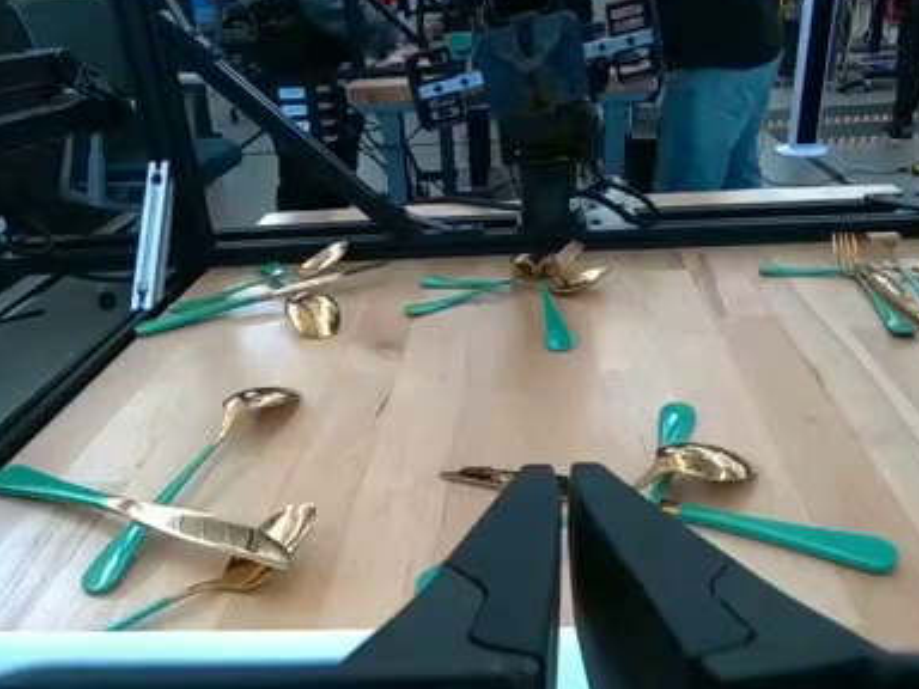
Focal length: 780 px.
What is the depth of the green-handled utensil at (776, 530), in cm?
36.6
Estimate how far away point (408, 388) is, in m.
0.540
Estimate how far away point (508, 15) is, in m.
0.557
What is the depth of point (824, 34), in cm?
314.8
